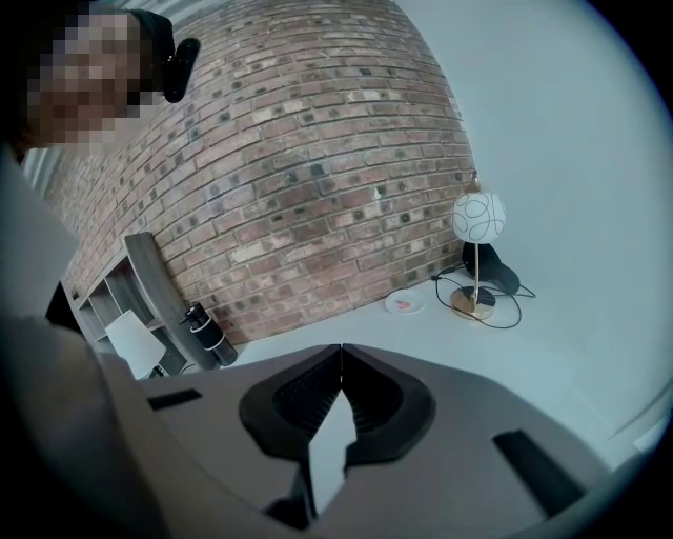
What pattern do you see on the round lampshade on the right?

It is white with dark curved, looping lines.

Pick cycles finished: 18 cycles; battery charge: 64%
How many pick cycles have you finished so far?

I have finished 18 pick cycles.

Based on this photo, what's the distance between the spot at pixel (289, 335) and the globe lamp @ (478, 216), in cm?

69.2 centimetres

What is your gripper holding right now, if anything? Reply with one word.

Nothing

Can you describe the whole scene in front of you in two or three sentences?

I see a white surface against a brick wall, with a plain pale wall to the right. A lamp with a round patterned shade, some black cable and a small white dish are on the surface, while a black cylindrical object, a white lampshade and a grey shelf unit are to the left. My gripper is in the foreground, and a person with a blurred-out face is at the upper left.

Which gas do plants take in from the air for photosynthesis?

Carbon dioxide

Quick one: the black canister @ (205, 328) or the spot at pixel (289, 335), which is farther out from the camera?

the spot at pixel (289, 335)

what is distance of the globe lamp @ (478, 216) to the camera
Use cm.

26.3 centimetres

